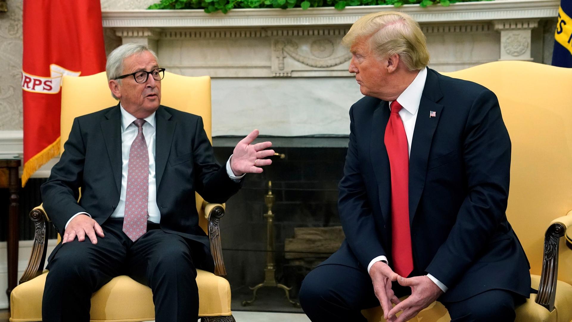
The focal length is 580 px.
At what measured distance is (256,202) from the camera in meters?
3.61

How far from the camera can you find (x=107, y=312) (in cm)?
190

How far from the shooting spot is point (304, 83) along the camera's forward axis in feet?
11.9

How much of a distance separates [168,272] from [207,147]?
66cm

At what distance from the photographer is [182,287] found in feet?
6.07

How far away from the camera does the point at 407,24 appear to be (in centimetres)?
180

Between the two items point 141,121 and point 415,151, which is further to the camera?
point 141,121

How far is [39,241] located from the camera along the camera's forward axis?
6.97ft

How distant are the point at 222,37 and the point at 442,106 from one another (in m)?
2.13

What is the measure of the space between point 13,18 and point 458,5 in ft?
8.64

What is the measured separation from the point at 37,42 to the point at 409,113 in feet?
7.34

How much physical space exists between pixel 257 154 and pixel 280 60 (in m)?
1.65

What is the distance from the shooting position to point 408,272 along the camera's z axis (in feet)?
5.87

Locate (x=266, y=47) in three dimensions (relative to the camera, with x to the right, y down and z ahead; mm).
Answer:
(-123, -715, 3627)

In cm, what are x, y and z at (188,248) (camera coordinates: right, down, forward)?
(-35, 31, 204)

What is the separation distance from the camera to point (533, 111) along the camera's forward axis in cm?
213

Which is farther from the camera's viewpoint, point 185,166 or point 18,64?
point 18,64

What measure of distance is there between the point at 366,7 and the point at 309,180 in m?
1.07

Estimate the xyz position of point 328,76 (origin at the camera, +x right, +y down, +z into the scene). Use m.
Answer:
(0.27, -0.53, 3.59)

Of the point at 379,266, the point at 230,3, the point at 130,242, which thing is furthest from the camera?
the point at 230,3

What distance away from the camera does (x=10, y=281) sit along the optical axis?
316 cm

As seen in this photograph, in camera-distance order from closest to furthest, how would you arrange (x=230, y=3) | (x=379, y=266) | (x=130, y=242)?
1. (x=379, y=266)
2. (x=130, y=242)
3. (x=230, y=3)

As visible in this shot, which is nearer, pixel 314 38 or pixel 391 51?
pixel 391 51
